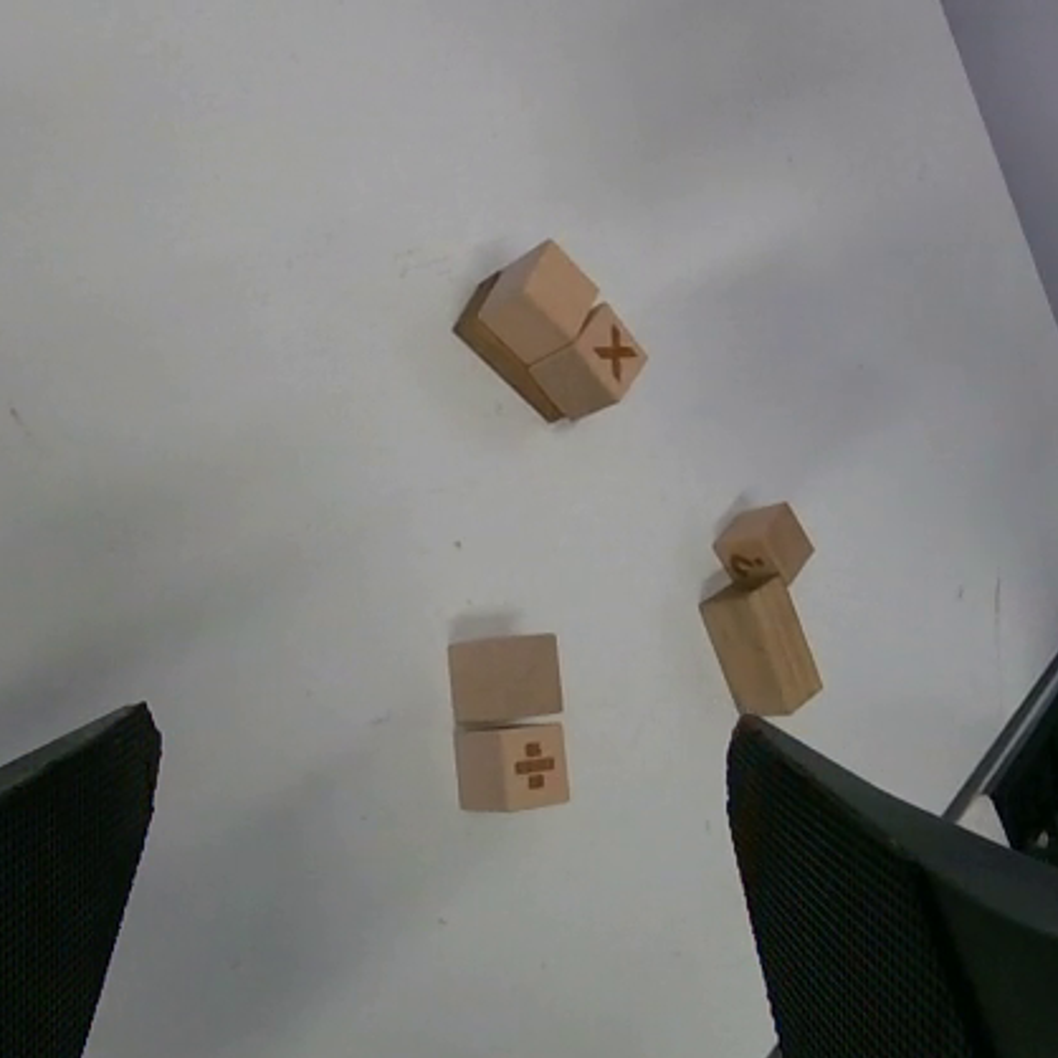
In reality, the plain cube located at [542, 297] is 40 mm wide.
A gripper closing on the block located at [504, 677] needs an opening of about 40 mm.
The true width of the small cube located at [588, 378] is 40 mm.
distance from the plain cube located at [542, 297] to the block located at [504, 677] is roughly 143 mm
